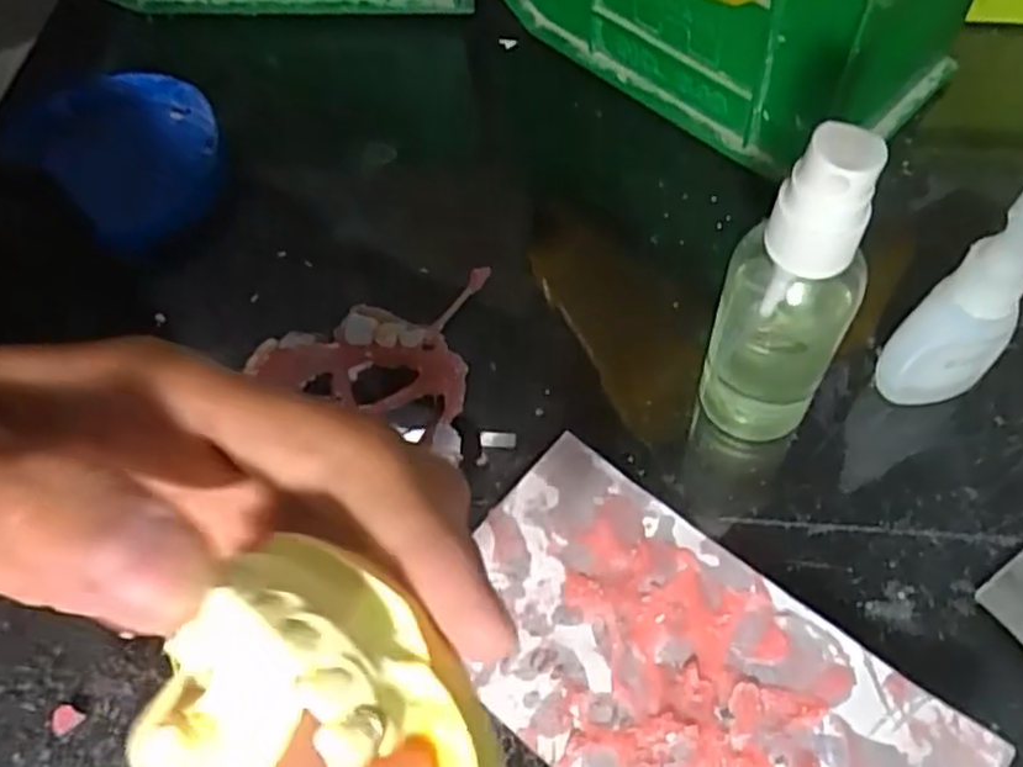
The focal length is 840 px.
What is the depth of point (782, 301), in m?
0.206
